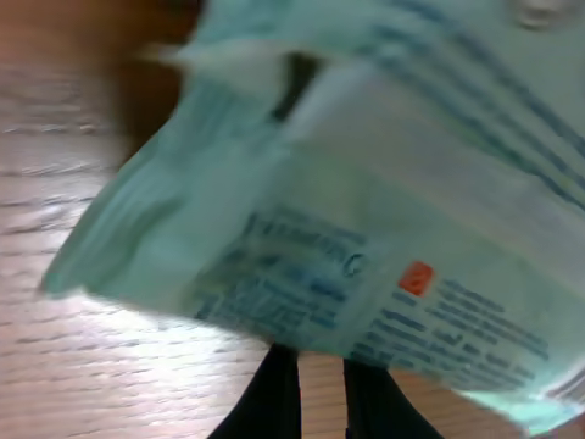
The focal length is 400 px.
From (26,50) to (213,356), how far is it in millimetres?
72

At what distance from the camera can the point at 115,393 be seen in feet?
0.32

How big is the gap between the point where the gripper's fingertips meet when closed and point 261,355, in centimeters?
1.2

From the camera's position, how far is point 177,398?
10.0cm

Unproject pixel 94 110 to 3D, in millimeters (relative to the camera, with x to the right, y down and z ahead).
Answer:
(-34, -19, 68)

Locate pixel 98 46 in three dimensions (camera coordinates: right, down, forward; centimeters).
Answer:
(-3.1, -2.8, 6.5)

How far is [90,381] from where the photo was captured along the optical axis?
0.09 meters

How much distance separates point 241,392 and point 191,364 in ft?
0.05

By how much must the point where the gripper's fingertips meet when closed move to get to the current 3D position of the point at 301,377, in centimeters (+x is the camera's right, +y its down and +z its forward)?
(-0.2, 0.7, 0.9)

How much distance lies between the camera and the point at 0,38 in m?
0.06

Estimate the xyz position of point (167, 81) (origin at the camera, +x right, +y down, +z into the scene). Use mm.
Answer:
(-21, -24, 68)

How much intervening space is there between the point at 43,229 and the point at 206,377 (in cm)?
5.0

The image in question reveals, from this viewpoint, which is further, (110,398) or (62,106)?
(110,398)

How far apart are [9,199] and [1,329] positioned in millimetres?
31

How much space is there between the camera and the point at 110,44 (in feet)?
0.21

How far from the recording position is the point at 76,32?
6.3 centimetres

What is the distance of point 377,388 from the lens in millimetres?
64

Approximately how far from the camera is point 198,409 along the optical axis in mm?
103

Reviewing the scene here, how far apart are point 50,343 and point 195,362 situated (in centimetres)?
3.1

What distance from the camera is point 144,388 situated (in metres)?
0.10

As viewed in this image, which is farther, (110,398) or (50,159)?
(110,398)
